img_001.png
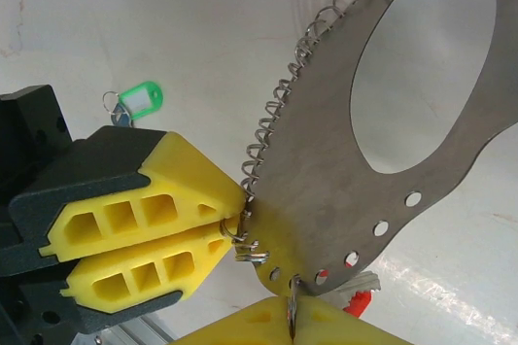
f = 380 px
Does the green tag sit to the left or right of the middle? Left.
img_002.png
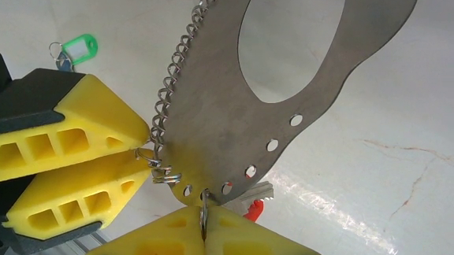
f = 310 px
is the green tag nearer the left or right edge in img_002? Left.
